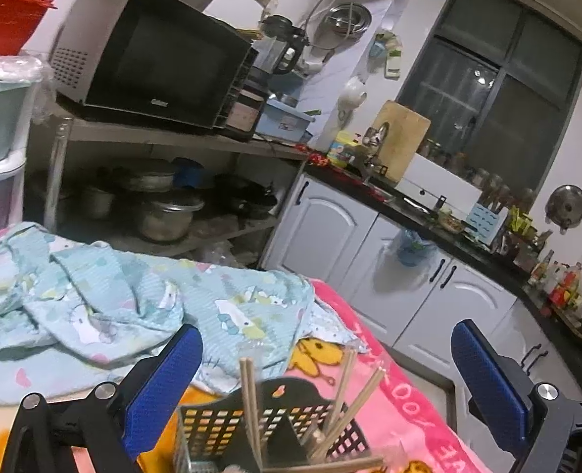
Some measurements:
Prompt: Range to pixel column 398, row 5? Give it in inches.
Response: I'd say 57.2 inches.

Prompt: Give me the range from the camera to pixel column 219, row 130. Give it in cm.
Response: It's about 88.6 centimetres away.

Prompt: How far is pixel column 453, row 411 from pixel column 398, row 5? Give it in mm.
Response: About 2383 millimetres.

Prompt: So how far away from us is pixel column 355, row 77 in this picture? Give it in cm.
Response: About 160.6 centimetres.

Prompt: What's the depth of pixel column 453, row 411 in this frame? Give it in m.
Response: Approximately 1.156 metres.

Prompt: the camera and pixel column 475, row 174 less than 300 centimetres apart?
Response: Yes.

